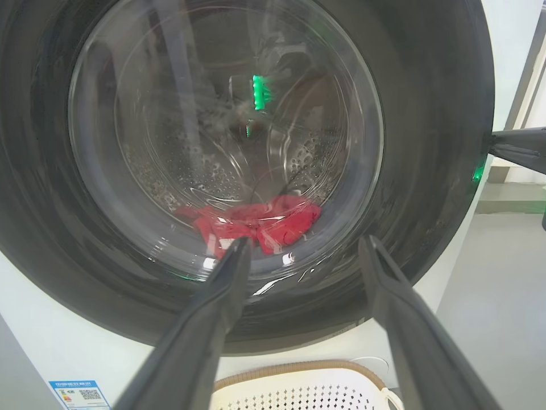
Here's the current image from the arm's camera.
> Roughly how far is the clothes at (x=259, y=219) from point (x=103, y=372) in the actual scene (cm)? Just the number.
32.4
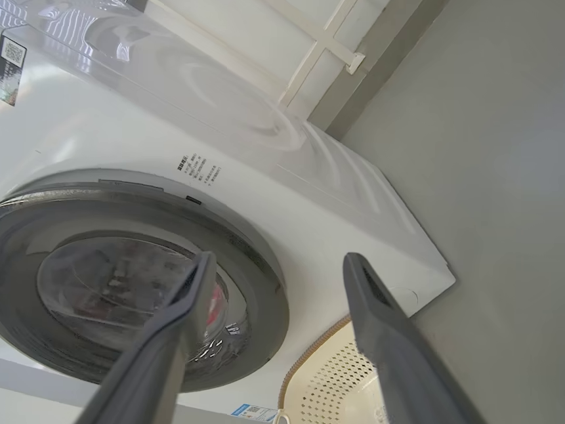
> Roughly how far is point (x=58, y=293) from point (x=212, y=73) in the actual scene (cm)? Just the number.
49.6
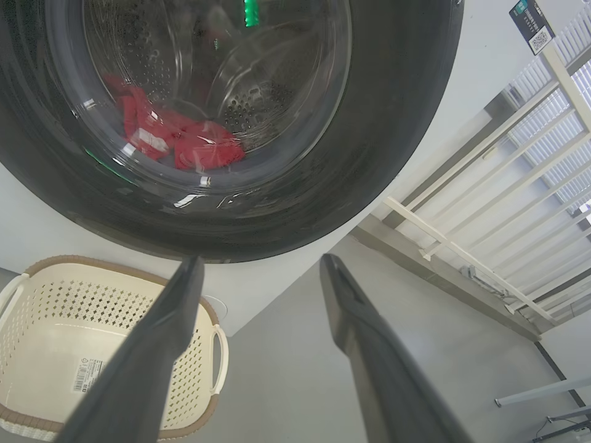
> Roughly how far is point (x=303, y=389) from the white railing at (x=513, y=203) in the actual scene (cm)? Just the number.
179.5
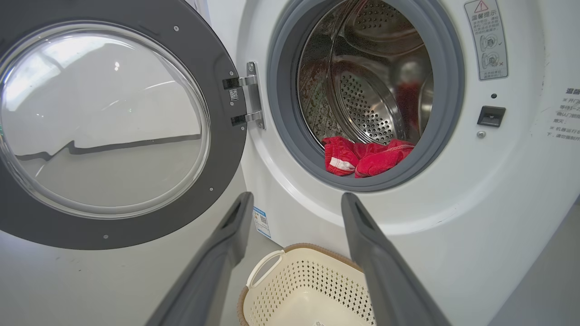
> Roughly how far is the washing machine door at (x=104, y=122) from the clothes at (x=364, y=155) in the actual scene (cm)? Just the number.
46.2
